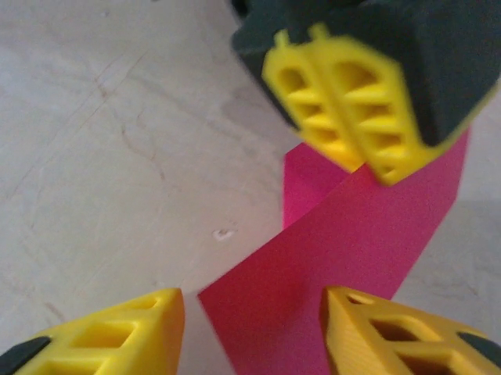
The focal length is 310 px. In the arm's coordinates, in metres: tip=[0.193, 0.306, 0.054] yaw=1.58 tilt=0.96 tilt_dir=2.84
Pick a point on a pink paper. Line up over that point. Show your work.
Pink paper: at (361, 240)
Going straight down, the gripper lands at: (251, 304)
Offset right in the picture: about 0.040 m
Offset up in the picture: about 0.022 m
Picture right, in the arm's axes = (cos(yaw), sin(yaw)) = (cos(1.58), sin(1.58)) = (-0.009, 1.000)
Picture up, in the arm's axes = (-sin(yaw), cos(yaw)) = (-1.000, -0.009)
Move = offset right * picture right + offset up * picture up = 0.040 * (-0.009, 1.000) + 0.022 * (-1.000, -0.009) = (-0.022, 0.040) m
Goal = tip + move = (0.193, 0.306) + (-0.022, 0.040) = (0.171, 0.346) m
Length of the move = sqrt((-0.022)^2 + 0.040^2) = 0.046 m
Lined up before the move (within 0.02 m)? 0.046 >= 0.02, so no
